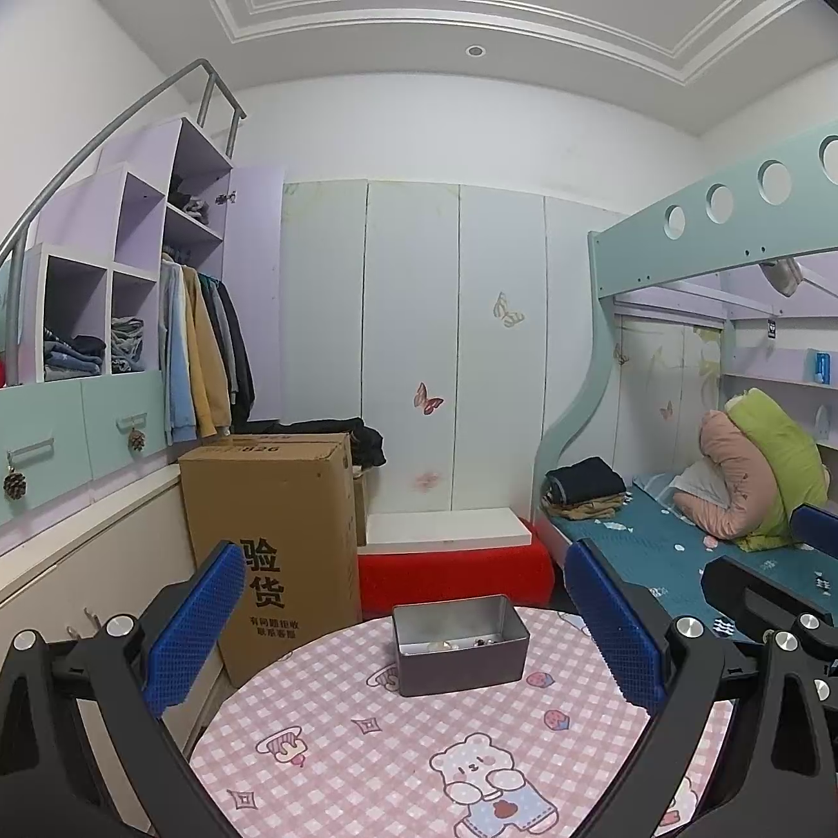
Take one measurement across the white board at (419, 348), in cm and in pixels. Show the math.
Actual span ≈ 39.0 cm
Edges: (363, 347), (456, 349)
Apparent span = √((456 − 363)² + (349 − 347)²) = 93 px
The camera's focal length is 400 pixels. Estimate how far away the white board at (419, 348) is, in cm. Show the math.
Depth = focal length × actual span ÷ apparent span = 400 × 39.0 ÷ 93 = 167.7 cm
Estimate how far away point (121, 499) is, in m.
0.77
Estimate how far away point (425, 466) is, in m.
1.74
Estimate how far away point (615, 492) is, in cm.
149.6
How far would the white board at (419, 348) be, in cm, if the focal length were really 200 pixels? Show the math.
Depth = focal length × actual span ÷ apparent span = 200 × 39.0 ÷ 93 = 83.9 cm
